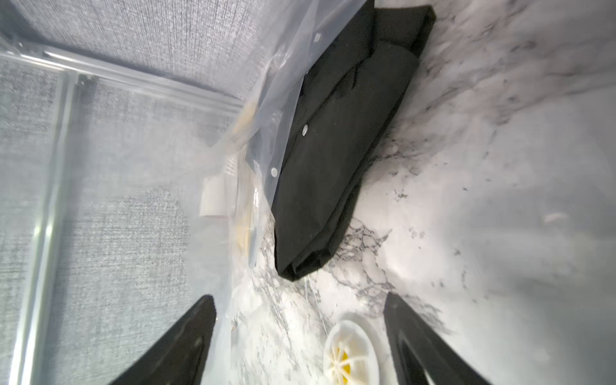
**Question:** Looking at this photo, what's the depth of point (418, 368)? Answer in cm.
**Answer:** 8.0 cm

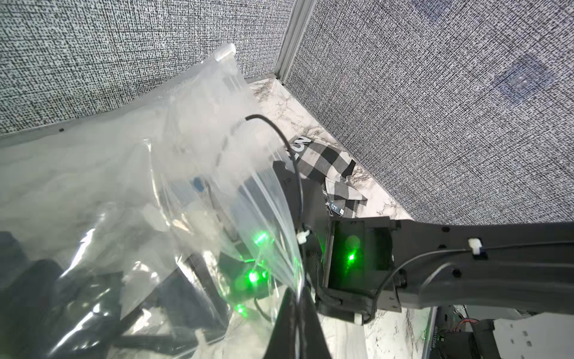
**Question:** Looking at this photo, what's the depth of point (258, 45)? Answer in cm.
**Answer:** 54.2 cm

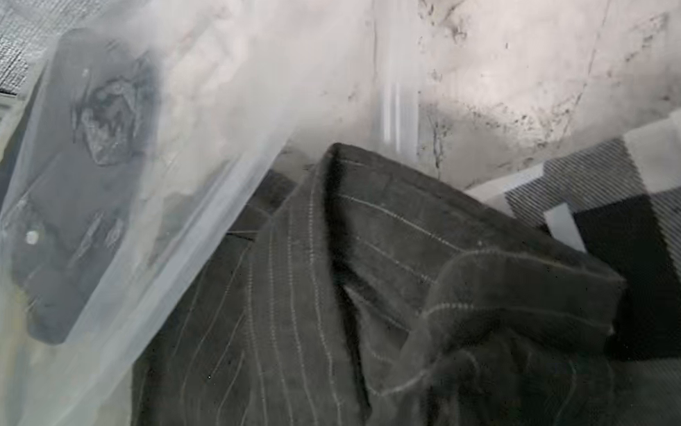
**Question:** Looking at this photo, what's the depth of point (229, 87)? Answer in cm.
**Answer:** 31.5 cm

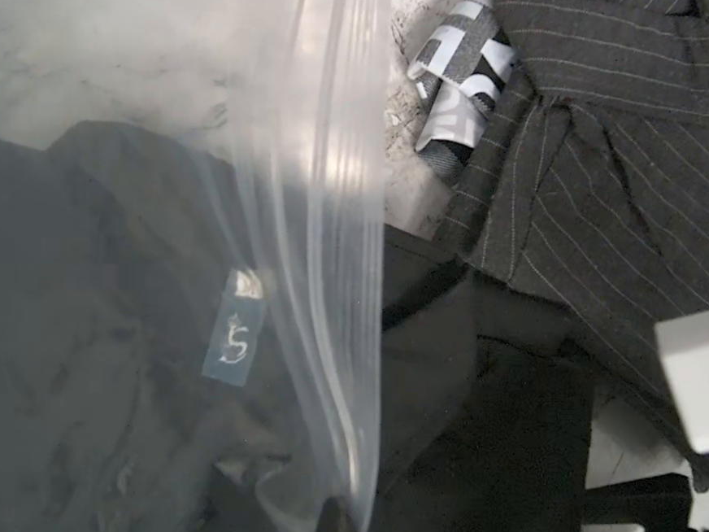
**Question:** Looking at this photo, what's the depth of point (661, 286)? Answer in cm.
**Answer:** 23.4 cm

